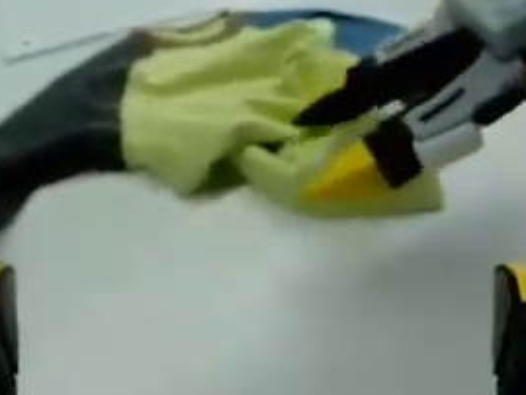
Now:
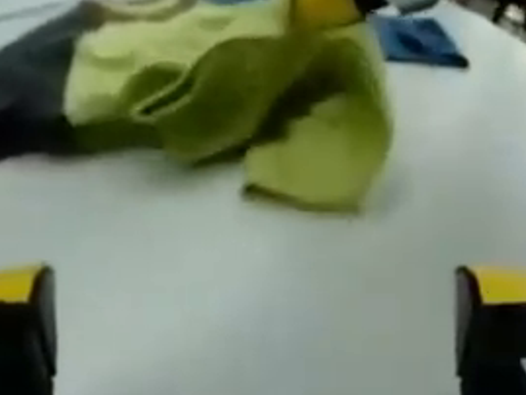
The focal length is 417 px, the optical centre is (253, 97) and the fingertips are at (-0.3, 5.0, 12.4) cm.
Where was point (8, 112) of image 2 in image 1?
[72, 136]
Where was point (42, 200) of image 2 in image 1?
[98, 216]
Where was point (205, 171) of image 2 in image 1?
[256, 186]
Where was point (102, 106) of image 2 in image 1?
[157, 129]
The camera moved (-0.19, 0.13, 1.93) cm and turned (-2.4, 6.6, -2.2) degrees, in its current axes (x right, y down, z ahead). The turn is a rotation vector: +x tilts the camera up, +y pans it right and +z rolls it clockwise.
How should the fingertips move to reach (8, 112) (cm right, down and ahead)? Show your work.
Same point in image 1: (72, 136)
Lens distortion: too large to triangulate
Estimated depth ≈ 23.1 cm
Right of the camera ≈ -15.4 cm
Down from the camera ≈ 0.9 cm
From the fingertips = (right, down, depth) − fingertips = (-15.4, 0.9, 23.1) − (-0.3, 5.0, 12.4) = (-15.1, -4.1, 10.7) cm
If I closed now, would that point be between the fingertips? no
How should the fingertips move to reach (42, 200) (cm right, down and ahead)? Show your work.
Same point in image 1: (98, 216)
Lens distortion: too large to triangulate
Estimated depth ≈ 21.0 cm
Right of the camera ≈ -12.0 cm
Down from the camera ≈ 5.8 cm
From the fingertips = (right, down, depth) − fingertips = (-12.0, 5.8, 21.0) − (-0.3, 5.0, 12.4) = (-11.7, 0.8, 8.6) cm
If I closed now, would that point be between the fingertips? no
